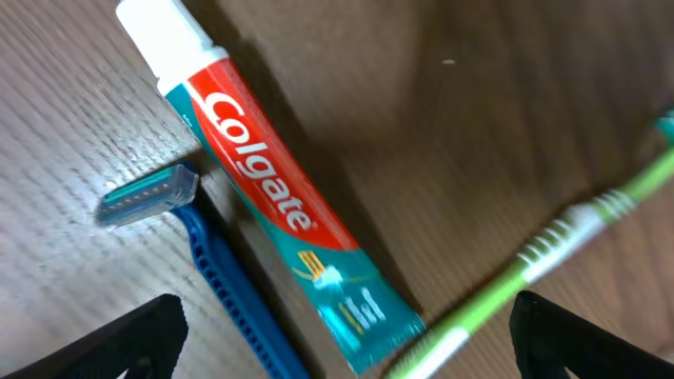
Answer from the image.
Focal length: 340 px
Prompt: Would at least one of these be false in the camera view: 'the blue razor at pixel (162,193) is left of the gripper', 'the gripper is right of the blue razor at pixel (162,193)'?
Response: No

Prompt: If a robot mixed up left and right and fetched what it thought was the left one of the toothpaste at pixel (371,320) and the green toothbrush at pixel (586,219) in this image, which would it bring, the green toothbrush at pixel (586,219) or the toothpaste at pixel (371,320)?
Response: The green toothbrush

Prompt: So that the arms' paths don't cross, which object should the right-hand arm in the image handle, the blue razor at pixel (162,193) or the green toothbrush at pixel (586,219)?
Response: The green toothbrush

Prompt: In a NumPy image array indexed as img[row, col] with row 0 at the top, is the row index of the toothpaste at pixel (371,320) larger than that of the green toothbrush at pixel (586,219)?
Response: Yes

